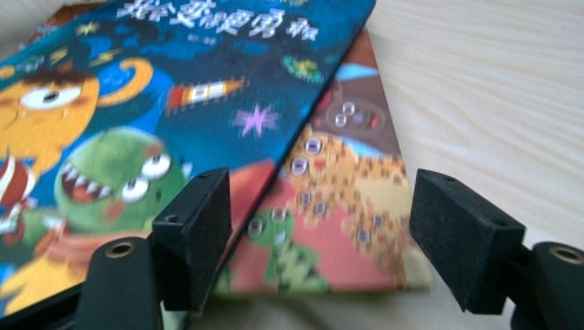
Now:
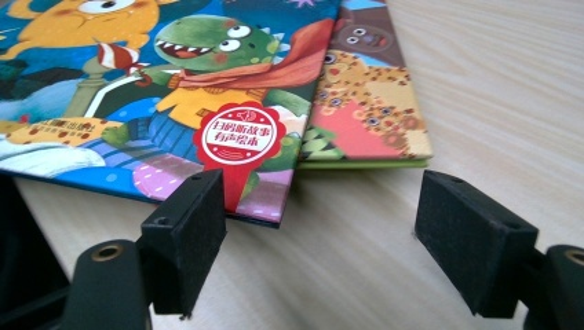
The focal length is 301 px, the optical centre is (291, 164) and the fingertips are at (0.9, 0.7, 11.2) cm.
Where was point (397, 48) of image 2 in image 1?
[391, 130]
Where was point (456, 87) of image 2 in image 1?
[460, 161]
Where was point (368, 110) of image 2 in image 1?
[358, 221]
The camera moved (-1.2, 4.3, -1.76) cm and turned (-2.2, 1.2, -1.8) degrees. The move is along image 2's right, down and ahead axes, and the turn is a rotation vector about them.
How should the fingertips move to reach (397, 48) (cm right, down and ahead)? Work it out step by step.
Same point in image 1: (391, 130)
Lens distortion: small
Without the rotation = (391, 130) rotated by (2.2, -1.2, 1.8) degrees = (386, 122)
Shift in y = 122 - 48 = 74 px
Pixels from centre = 122 - 164 = -42 px
Depth = (focal length * move down - pixels from centre * move ahead) / shift = (301 * 4.3 - (-42) * (-1.76)) / 74 = (1294.3 - 73.92) / 74 = 1220.38 / 74 = 16.5 cm
Right of the camera = (x - centre x) * depth / focal length = (397 - 291) * 16.5 / 301 = 5.8 cm
Down from the camera = (y - centre y) * depth / focal length = (48 - 164) * 16.5 / 301 = -6.4 cm
Offset = (right, down, depth) - fingertips = (5.8, -6.4, 16.5) - (0.9, 0.7, 11.2) = (4.9, -7.1, 5.3) cm
Would closing now pinch that exact spot? no
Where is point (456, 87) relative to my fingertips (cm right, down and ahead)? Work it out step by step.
Same point in image 1: (460, 161)
Lens distortion: small
Without the rotation = (460, 161) rotated by (2.2, -1.2, 1.8) degrees = (452, 155)
Shift in y = 155 - 87 = 68 px
Pixels from centre = 155 - 164 = -9 px
Depth = (focal length * move down - pixels from centre * move ahead) / shift = (301 * 4.3 - (-9) * (-1.76)) / 68 = (1294.3 - 15.84) / 68 = 1278.46 / 68 = 18.8 cm
Right of the camera ~ 10.5 cm
Down from the camera ~ -4.9 cm
Offset = (right, down, depth) - fingertips = (10.5, -4.9, 18.8) - (0.9, 0.7, 11.2) = (9.6, -5.6, 7.6) cm
Would closing now pinch that exact spot? no
